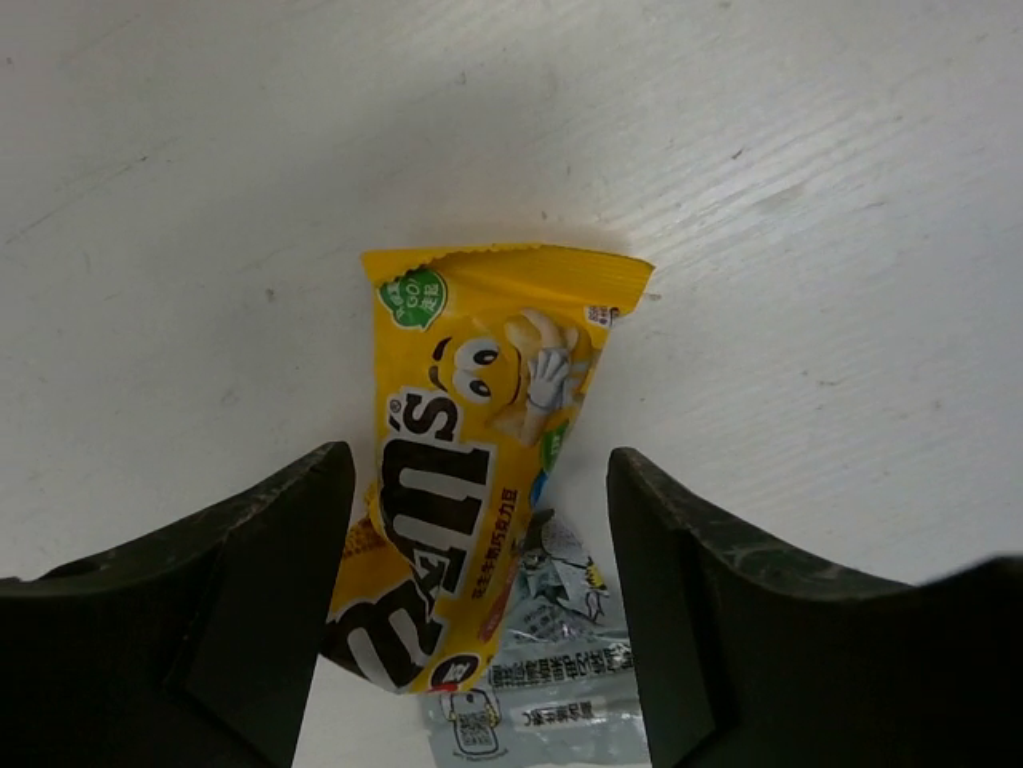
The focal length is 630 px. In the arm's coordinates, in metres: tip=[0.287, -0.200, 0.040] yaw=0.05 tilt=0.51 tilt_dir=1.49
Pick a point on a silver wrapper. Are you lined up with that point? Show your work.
Silver wrapper: pixel (552, 680)
Going straight down, the gripper lands at: (476, 460)
Offset right in the picture: about 0.023 m
Offset up in the picture: about -0.082 m
Picture right, in the arm's axes = (cos(yaw), sin(yaw)) = (cos(0.05), sin(0.05)) = (0.999, 0.050)
Picture up, in the arm's axes = (-sin(yaw), cos(yaw)) = (-0.050, 0.999)
Move = offset right * picture right + offset up * picture up = 0.023 * (0.999, 0.050) + (-0.082) * (-0.050, 0.999) = (0.027, -0.081) m
Goal = tip + move = (0.287, -0.200) + (0.027, -0.081) = (0.314, -0.281) m
Distance to move = sqrt(0.027^2 + (-0.081)^2) = 0.085 m
Lined up (within 0.02 m)? 0.085 >= 0.02, so no
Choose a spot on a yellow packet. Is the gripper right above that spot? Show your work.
Yellow packet: pixel (478, 370)
Going straight down, the gripper lands at: (476, 460)
Offset right in the picture: about 0.001 m
Offset up in the picture: about 0.024 m
Picture right, in the arm's axes = (cos(yaw), sin(yaw)) = (cos(0.05), sin(0.05)) = (0.999, 0.050)
Picture up, in the arm's axes = (-sin(yaw), cos(yaw)) = (-0.050, 0.999)
Move = offset right * picture right + offset up * picture up = 0.001 * (0.999, 0.050) + 0.024 * (-0.050, 0.999) = (0.000, 0.024) m
Goal = tip + move = (0.287, -0.200) + (0.000, 0.024) = (0.287, -0.176) m
Distance to move = sqrt(0.000^2 + 0.024^2) = 0.024 m
Lined up (within 0.02 m)? 0.024 >= 0.02, so no
